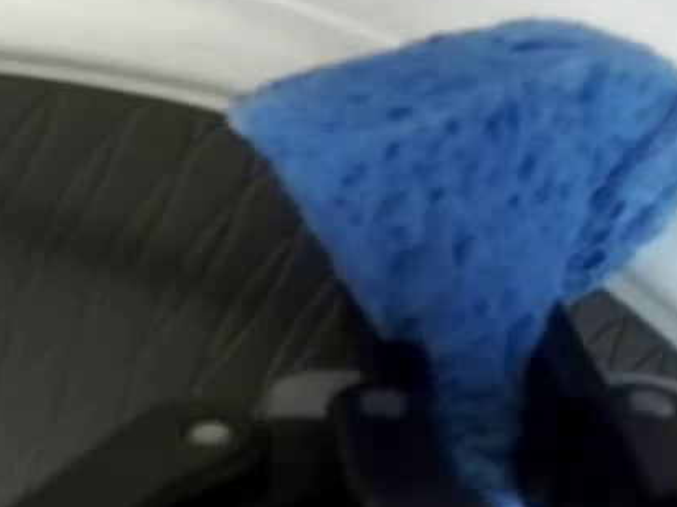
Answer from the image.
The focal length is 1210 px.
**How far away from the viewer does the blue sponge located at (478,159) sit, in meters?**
0.140 meters, roughly.

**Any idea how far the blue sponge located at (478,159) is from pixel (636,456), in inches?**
They're about 1.5 inches apart.

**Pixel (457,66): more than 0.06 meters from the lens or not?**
yes

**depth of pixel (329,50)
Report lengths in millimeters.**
The depth is 177 millimeters.

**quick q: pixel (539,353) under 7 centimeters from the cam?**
no

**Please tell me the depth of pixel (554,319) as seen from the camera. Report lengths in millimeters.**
Roughly 155 millimeters from the viewpoint.

